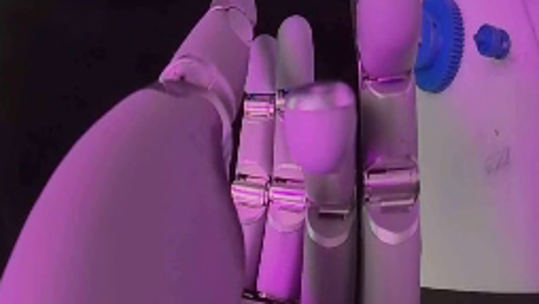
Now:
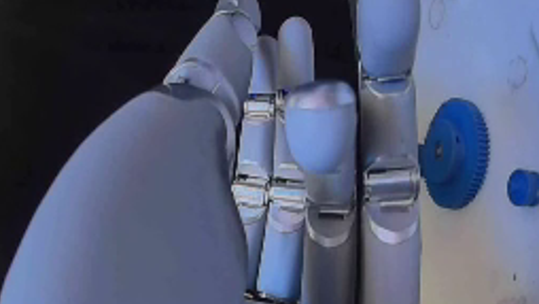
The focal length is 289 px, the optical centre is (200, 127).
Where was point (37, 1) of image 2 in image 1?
out of view
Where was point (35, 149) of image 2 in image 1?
[42, 114]
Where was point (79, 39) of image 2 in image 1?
[77, 2]
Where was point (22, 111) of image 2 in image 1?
[26, 80]
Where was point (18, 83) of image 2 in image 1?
[20, 54]
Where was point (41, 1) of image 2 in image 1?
out of view
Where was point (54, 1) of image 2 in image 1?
out of view
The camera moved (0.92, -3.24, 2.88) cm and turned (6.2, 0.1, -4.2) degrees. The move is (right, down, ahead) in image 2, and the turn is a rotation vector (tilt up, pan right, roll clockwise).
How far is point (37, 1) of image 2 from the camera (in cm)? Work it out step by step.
In image 1: out of view, so can't triangulate
Depth ≈ 103.2 cm
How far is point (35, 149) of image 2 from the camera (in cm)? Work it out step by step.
In image 1: (42, 114)
Lens distortion: too large to triangulate
Depth ≈ 76.5 cm
